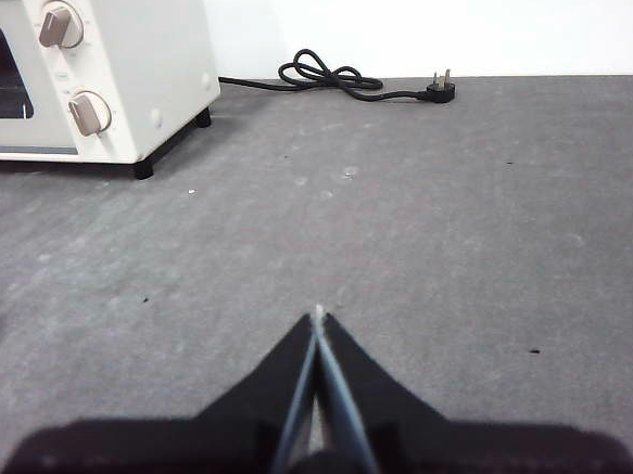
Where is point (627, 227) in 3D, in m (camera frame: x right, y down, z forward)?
(0.230, -0.007, 0.364)

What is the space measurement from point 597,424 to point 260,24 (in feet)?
2.200

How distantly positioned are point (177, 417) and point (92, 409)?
0.048m

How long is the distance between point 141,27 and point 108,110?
8.6cm

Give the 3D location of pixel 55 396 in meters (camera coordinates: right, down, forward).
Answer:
(-0.144, 0.088, 0.274)

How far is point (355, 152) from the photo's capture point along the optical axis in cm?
51.7

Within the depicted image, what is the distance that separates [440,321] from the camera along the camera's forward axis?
0.299 m

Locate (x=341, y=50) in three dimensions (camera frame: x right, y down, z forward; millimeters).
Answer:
(37, -276, 720)

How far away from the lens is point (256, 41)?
29.07 inches

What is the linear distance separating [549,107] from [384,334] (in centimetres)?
42.0

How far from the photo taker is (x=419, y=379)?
265mm

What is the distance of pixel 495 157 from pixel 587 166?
8.0cm

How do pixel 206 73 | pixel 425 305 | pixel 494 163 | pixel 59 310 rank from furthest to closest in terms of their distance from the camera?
1. pixel 206 73
2. pixel 494 163
3. pixel 59 310
4. pixel 425 305

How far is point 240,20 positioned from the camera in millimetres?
724

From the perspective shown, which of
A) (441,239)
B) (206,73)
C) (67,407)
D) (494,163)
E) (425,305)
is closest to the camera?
(67,407)

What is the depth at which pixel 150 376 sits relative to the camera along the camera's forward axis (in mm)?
281

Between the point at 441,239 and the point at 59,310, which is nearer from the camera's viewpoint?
the point at 59,310

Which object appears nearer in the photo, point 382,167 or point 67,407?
point 67,407

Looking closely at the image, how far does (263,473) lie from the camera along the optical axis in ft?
0.210

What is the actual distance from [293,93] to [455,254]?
1.411ft

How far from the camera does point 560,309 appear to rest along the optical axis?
299mm

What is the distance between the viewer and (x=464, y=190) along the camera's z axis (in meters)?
0.431

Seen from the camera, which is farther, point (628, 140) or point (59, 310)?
point (628, 140)
